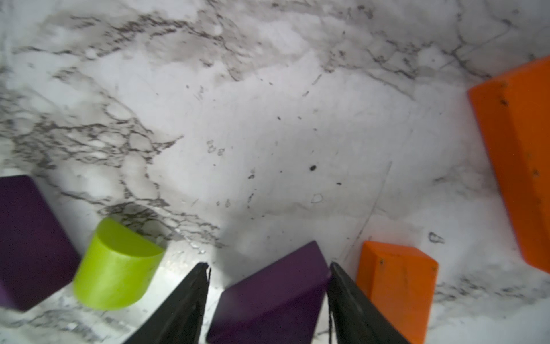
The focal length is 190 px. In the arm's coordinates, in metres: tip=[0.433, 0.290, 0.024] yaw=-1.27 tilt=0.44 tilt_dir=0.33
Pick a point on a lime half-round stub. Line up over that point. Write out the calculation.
Lime half-round stub: pixel (116, 264)
Spot straight below the gripper: (269, 277)
Gap right in the picture ≈ -0.071 m
Gap up in the picture ≈ 0.008 m
Picture right, in the arm's axes = (cos(yaw), sin(yaw)) = (cos(-1.27), sin(-1.27)) = (0.296, -0.955)
Picture up, in the arm's axes = (-sin(yaw), cos(yaw)) = (0.955, 0.296)
Move = gap right × picture right + gap up × picture up = -0.071 × (0.296, -0.955) + 0.008 × (0.955, 0.296) = (-0.013, 0.070) m
Goal = tip + move = (0.433, 0.290) + (-0.013, 0.070) = (0.420, 0.360) m
Length of the move = √((-0.013)² + 0.070²) = 0.071 m
Already lined up (within 0.02 m)? 0.071 ≥ 0.02, so no
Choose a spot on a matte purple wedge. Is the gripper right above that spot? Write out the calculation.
Matte purple wedge: pixel (274, 297)
Spot straight below the gripper: (269, 277)
Gap right in the picture ≈ 0.003 m
Gap up in the picture ≈ -0.002 m
Picture right, in the arm's axes = (cos(yaw), sin(yaw)) = (cos(-1.27), sin(-1.27)) = (0.296, -0.955)
Picture up, in the arm's axes = (-sin(yaw), cos(yaw)) = (0.955, 0.296)
Move = gap right × picture right + gap up × picture up = 0.003 × (0.296, -0.955) + (-0.002) × (0.955, 0.296) = (-0.001, -0.003) m
Goal = tip + move = (0.433, 0.290) + (-0.001, -0.003) = (0.432, 0.287) m
Length of the move = √((-0.001)² + (-0.003)²) = 0.003 m
Lined up (within 0.02 m)? 0.003 < 0.02, so yes
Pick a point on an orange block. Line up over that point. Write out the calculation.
Orange block: pixel (398, 283)
Spot straight below the gripper: (269, 277)
Gap right in the picture ≈ 0.059 m
Gap up in the picture ≈ 0.002 m
Picture right, in the arm's axes = (cos(yaw), sin(yaw)) = (cos(-1.27), sin(-1.27)) = (0.296, -0.955)
Picture up, in the arm's axes = (-sin(yaw), cos(yaw)) = (0.955, 0.296)
Move = gap right × picture right + gap up × picture up = 0.059 × (0.296, -0.955) + 0.002 × (0.955, 0.296) = (0.019, -0.056) m
Goal = tip + move = (0.433, 0.290) + (0.019, -0.056) = (0.452, 0.234) m
Length of the move = √(0.019² + (-0.056)²) = 0.059 m
Already lined up (within 0.02 m)? 0.059 ≥ 0.02, so no
